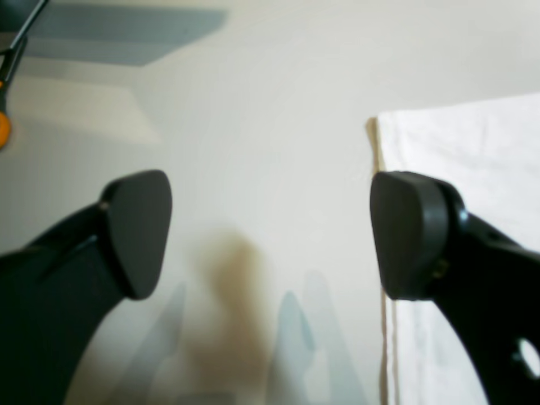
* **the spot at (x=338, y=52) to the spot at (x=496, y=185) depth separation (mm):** 80
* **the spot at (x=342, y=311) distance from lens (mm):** 188
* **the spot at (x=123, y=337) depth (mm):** 230
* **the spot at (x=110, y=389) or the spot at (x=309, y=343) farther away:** spot at (x=110, y=389)
